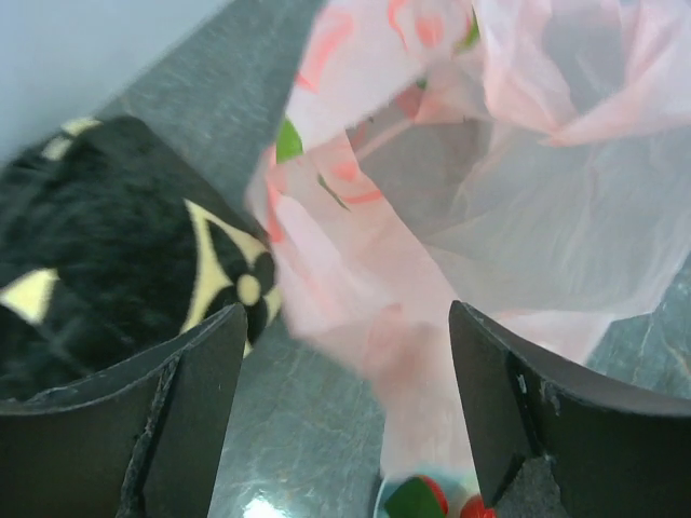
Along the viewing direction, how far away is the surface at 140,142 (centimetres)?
38
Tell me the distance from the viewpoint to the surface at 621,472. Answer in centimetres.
6
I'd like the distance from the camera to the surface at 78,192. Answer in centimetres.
34
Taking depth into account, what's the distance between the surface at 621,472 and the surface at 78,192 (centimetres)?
39
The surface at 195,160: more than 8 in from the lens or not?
yes
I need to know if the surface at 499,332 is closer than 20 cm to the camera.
yes
